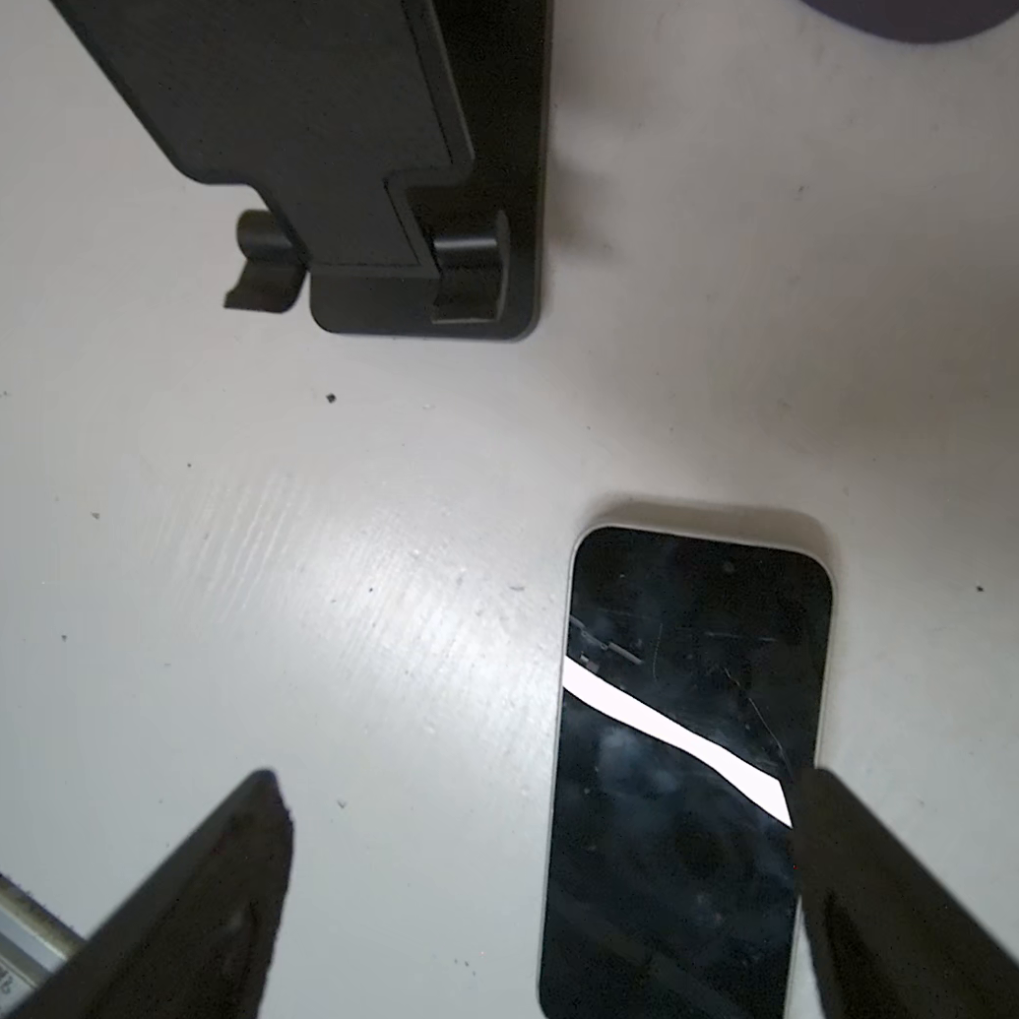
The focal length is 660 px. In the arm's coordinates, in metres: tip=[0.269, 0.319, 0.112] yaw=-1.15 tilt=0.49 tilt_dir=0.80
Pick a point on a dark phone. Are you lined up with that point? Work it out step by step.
Dark phone: pixel (698, 620)
Going straight down, the gripper lands at: (598, 613)
Offset right in the picture ≈ 0.027 m
Offset up in the picture ≈ 0.000 m
Picture right, in the arm's axes = (cos(yaw), sin(yaw)) = (cos(-1.15), sin(-1.15)) = (0.408, -0.913)
Picture up, in the arm's axes = (-sin(yaw), cos(yaw)) = (0.913, 0.408)
Move = offset right · picture right + offset up · picture up = 0.027 · (0.408, -0.913) + 0.000 · (0.913, 0.408) = (0.011, -0.025) m
New position = tip + move = (0.269, 0.319) + (0.011, -0.025) = (0.280, 0.294) m
Length of the move = √(0.011² + (-0.025)²) = 0.027 m
Lined up (within 0.02 m)? 0.027 ≥ 0.02, so no
